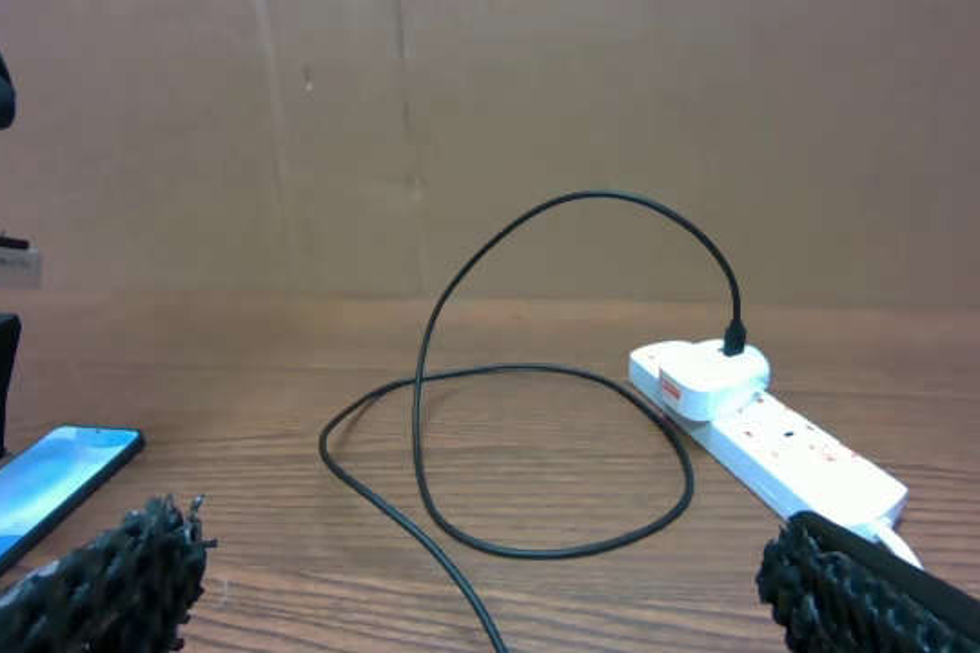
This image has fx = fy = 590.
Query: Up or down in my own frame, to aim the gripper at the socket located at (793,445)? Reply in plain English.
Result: For pointing at the socket located at (793,445), the required vertical shift in the tool frame is down.
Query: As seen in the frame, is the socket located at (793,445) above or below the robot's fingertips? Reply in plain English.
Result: In the frame, the socket located at (793,445) is above the robot's fingertips.
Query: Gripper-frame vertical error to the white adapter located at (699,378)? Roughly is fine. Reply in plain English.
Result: The TCP, moving up or down in the tool frame to center on the white adapter located at (699,378), needs to go 5 inches down.
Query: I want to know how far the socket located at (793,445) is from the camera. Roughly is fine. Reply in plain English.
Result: The socket located at (793,445) is at a depth of 14 inches.
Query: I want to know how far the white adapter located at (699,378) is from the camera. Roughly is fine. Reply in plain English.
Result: The white adapter located at (699,378) is at a depth of 15 inches.
